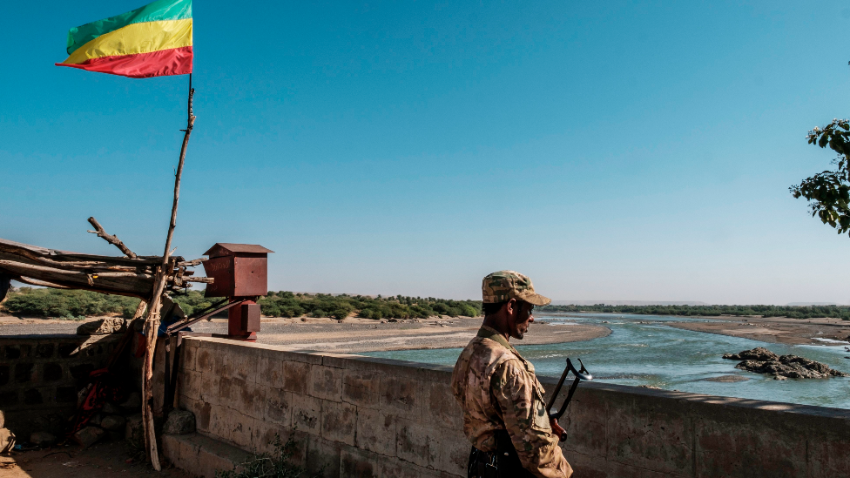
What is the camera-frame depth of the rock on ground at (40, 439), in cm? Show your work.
Edge pixels: (29, 437), (54, 440)
Actual size across the line of sight ≈ 36.3 cm
Apparent size = sqrt((54 - 29)^2 + (440 - 437)^2) = 25 px
Focal length ≈ 510 px
Depth = focal length * actual size / apparent size = 510 * 36.3 / 25 = 740.5 cm
